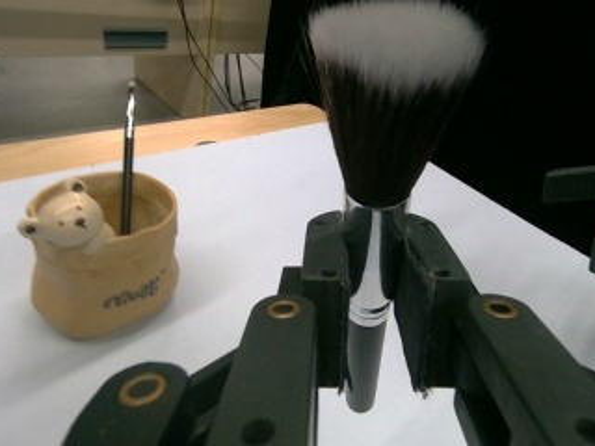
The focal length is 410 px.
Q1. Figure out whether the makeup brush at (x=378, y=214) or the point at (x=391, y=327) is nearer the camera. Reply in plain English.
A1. The makeup brush at (x=378, y=214) is the nearer one.

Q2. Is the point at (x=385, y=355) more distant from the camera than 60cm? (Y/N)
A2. N

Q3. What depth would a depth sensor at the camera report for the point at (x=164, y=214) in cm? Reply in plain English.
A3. The point at (x=164, y=214) sits about 27.0cm away.

